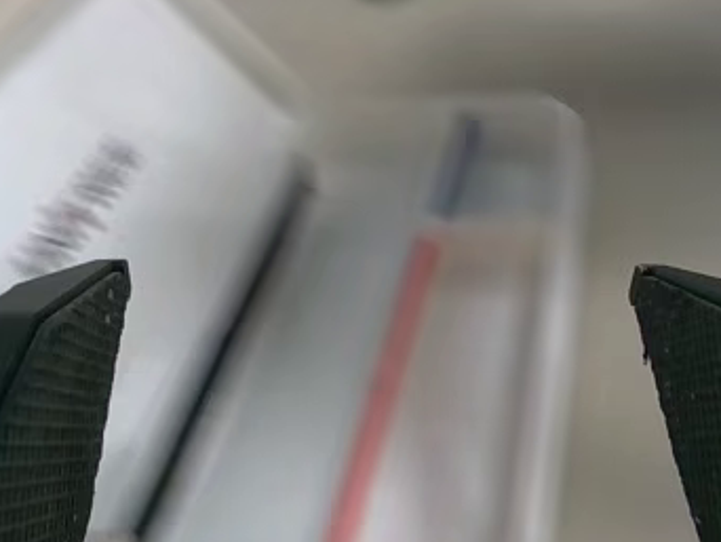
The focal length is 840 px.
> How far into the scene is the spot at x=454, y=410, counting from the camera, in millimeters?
It's roughly 199 mm from the lens.
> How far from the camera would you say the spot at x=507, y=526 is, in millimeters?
The depth is 177 mm.
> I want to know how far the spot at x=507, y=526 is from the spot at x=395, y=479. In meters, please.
They're about 0.027 m apart.
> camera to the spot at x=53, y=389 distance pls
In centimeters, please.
Somewhere near 7.5 cm.
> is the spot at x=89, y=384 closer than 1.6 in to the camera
no
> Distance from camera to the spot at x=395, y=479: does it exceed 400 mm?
no
